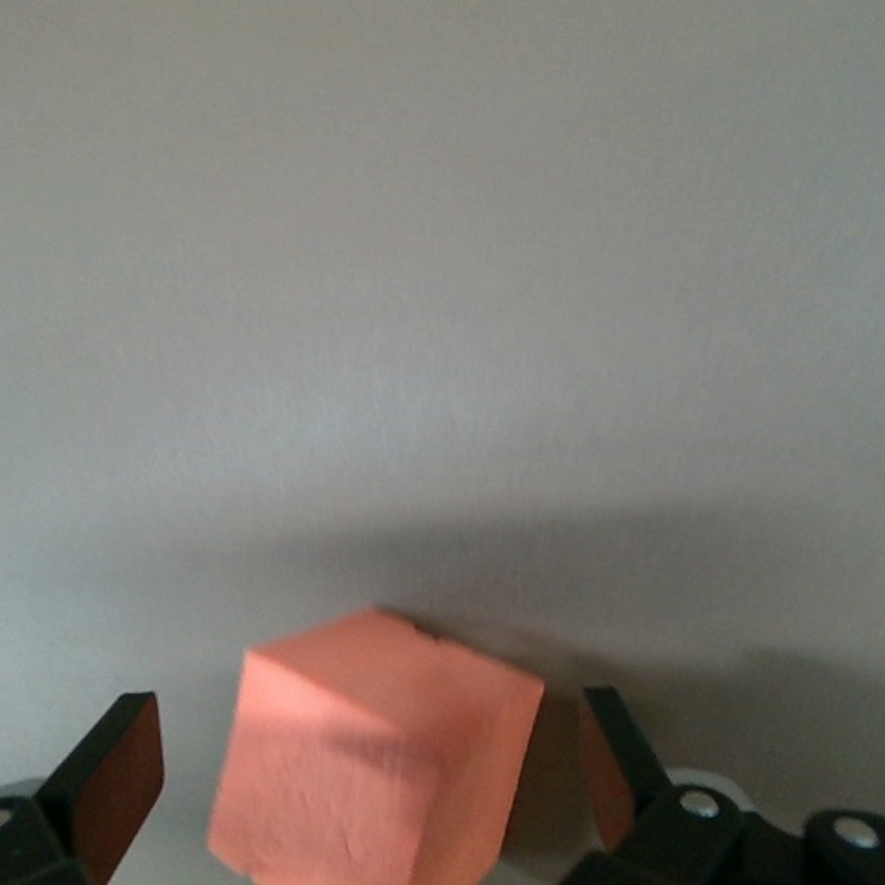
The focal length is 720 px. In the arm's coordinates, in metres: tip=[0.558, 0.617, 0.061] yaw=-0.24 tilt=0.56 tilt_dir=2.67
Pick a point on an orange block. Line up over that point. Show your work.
Orange block: pixel (380, 756)
Where the gripper would land: (372, 705)
Gap right in the image ≈ 0.006 m
Gap up in the image ≈ -0.009 m
Image right, in the arm's axes = (cos(yaw), sin(yaw)) = (cos(-0.24), sin(-0.24)) = (0.971, -0.238)
Image up, in the arm's axes = (-sin(yaw), cos(yaw)) = (0.238, 0.971)
Move = gap right * image right + gap up * image up = 0.006 * (0.971, -0.238) + (-0.009) * (0.238, 0.971) = (0.004, -0.010) m
Goal = tip + move = (0.558, 0.617) + (0.004, -0.010) = (0.562, 0.607) m
Length of the move = sqrt(0.004^2 + (-0.010)^2) = 0.011 m
Already lined up (within 0.02 m)? 0.011 < 0.02, so yes
